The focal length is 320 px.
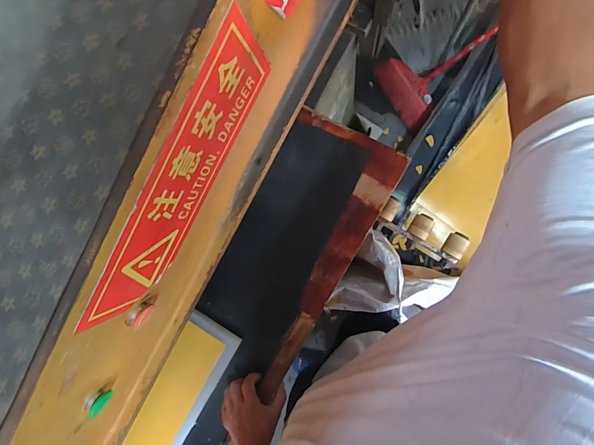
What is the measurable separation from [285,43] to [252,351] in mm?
553

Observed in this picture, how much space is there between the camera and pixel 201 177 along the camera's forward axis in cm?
39.4

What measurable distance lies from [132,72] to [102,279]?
0.205m

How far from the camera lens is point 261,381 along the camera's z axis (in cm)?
62.1

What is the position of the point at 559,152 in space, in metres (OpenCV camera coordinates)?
(0.188, -0.050, 0.226)

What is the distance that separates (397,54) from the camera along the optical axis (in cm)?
133.0

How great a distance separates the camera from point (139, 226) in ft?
1.072

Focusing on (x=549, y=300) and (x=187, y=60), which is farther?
(x=187, y=60)

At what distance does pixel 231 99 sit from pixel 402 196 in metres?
0.968

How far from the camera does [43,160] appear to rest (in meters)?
0.316

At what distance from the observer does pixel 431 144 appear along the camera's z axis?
1.204 metres

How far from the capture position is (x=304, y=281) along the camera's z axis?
623mm

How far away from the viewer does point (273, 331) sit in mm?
633

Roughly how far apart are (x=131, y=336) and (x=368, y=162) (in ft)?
1.590

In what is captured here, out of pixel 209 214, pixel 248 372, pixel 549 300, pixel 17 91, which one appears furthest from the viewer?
pixel 248 372

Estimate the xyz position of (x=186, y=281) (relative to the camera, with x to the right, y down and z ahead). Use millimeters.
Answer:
(-192, 103, 549)

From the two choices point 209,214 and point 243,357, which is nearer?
point 209,214

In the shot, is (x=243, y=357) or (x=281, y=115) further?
(x=243, y=357)

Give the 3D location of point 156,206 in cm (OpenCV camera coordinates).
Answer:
(-15.1, -1.7, 33.9)

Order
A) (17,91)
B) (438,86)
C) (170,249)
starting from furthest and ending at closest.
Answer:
(438,86) > (170,249) > (17,91)

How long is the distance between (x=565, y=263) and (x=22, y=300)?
1.585ft

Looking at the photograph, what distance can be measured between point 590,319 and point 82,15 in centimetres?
45.5

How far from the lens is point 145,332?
19.91 inches
